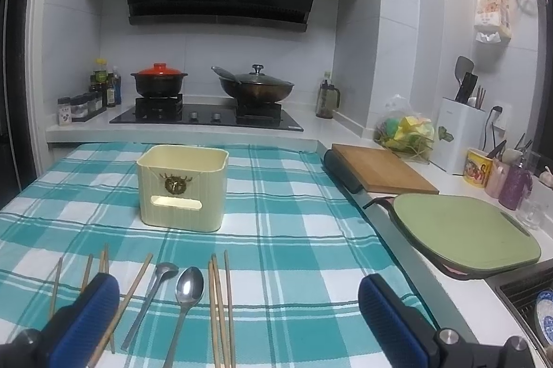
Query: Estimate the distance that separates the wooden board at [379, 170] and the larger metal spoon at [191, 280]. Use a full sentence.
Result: The Euclidean distance from the wooden board at [379, 170] to the larger metal spoon at [191, 280] measures 55.7 centimeters.
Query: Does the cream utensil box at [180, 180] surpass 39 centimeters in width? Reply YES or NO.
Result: NO.
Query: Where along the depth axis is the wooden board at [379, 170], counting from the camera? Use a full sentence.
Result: The picture puts the wooden board at [379, 170] at a depth of 69.1 centimeters.
